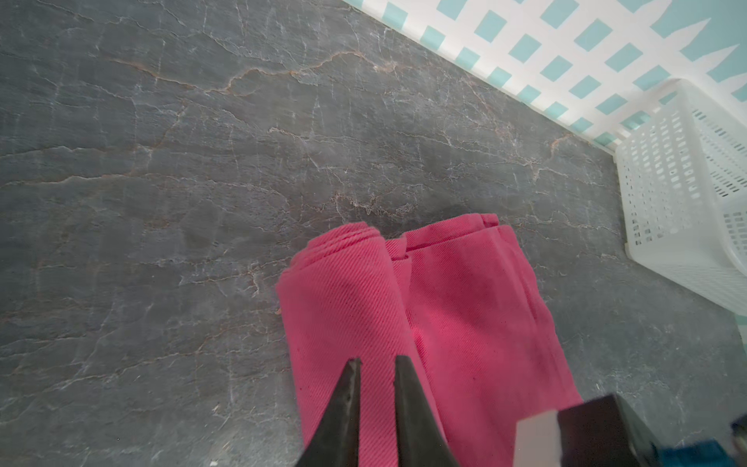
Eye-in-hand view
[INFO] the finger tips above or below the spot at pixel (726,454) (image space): above
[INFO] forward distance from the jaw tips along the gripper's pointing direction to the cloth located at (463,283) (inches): 5.0
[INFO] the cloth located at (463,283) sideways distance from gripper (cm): 7.7 right
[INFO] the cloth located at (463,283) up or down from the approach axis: down
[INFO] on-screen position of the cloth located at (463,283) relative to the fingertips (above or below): above
